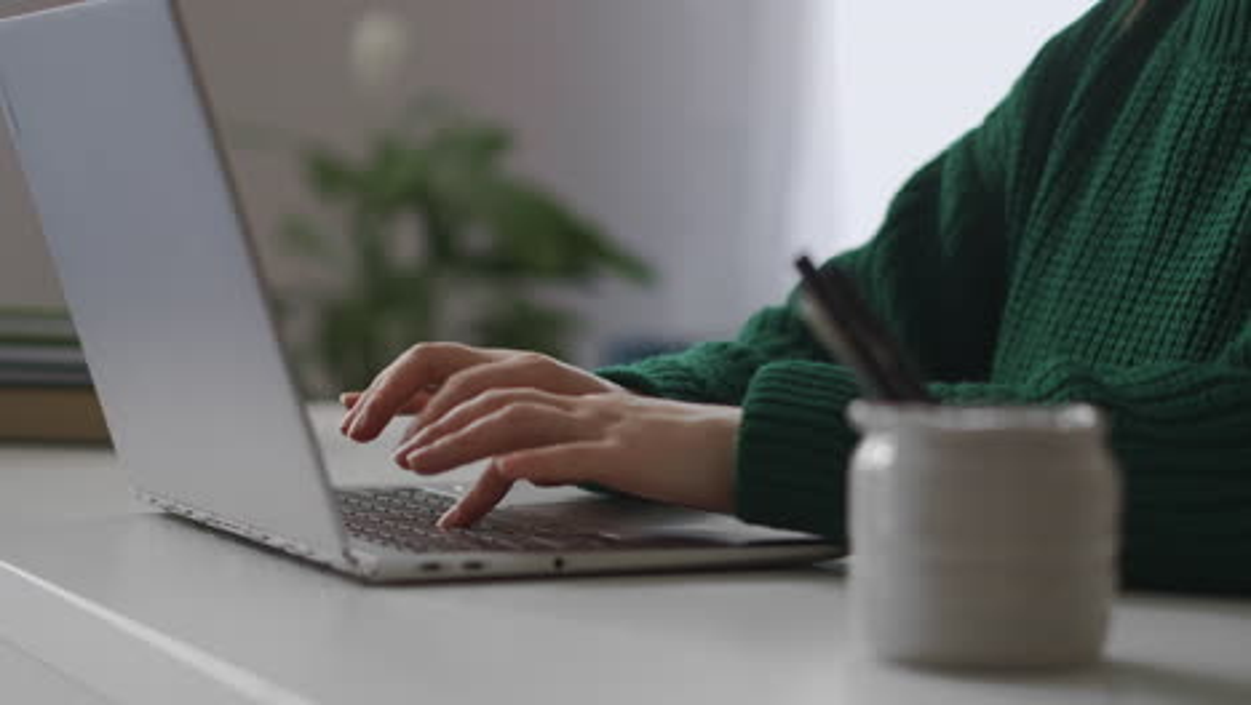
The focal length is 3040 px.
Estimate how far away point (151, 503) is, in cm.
154.5
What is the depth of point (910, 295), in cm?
191.5
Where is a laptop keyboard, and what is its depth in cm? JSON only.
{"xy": [426, 538], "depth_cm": 135.2}
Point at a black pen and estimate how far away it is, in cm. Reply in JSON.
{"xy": [856, 335], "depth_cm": 111.4}
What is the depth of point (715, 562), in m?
1.334
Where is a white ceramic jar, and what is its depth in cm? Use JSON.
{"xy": [982, 535], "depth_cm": 107.8}
